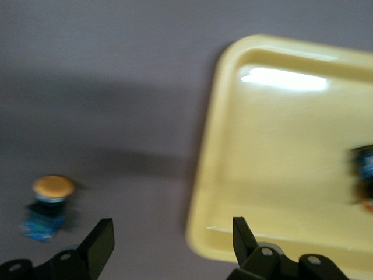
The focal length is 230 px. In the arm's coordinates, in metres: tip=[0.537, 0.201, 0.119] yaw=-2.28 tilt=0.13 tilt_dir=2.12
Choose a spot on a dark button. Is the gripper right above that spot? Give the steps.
Dark button: pixel (365, 176)
Where the gripper would land: (182, 165)
Error right in the image: about 0.220 m
Error up in the image: about -0.010 m
Image right, in the arm's axes = (cos(yaw), sin(yaw)) = (cos(-2.28), sin(-2.28)) = (-0.651, -0.759)
Image up, in the arm's axes = (-sin(yaw), cos(yaw)) = (0.759, -0.651)
Move = error right * image right + error up * image up = 0.220 * (-0.651, -0.759) + (-0.010) * (0.759, -0.651) = (-0.151, -0.160) m
New position = tip + move = (0.537, 0.201) + (-0.151, -0.160) = (0.386, 0.041) m
Length of the move = sqrt((-0.151)^2 + (-0.160)^2) = 0.220 m
Lined up (within 0.02 m)? 0.220 >= 0.02, so no
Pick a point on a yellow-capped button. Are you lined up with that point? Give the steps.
Yellow-capped button: pixel (49, 202)
Where the gripper would land: (182, 165)
Error right in the image: about -0.159 m
Error up in the image: about -0.035 m
Image right, in the arm's axes = (cos(yaw), sin(yaw)) = (cos(-2.28), sin(-2.28)) = (-0.651, -0.759)
Image up, in the arm's axes = (-sin(yaw), cos(yaw)) = (0.759, -0.651)
Move = error right * image right + error up * image up = -0.159 * (-0.651, -0.759) + (-0.035) * (0.759, -0.651) = (0.077, 0.143) m
New position = tip + move = (0.537, 0.201) + (0.077, 0.143) = (0.614, 0.344) m
Length of the move = sqrt(0.077^2 + 0.143^2) = 0.162 m
Lined up (within 0.02 m)? 0.162 >= 0.02, so no
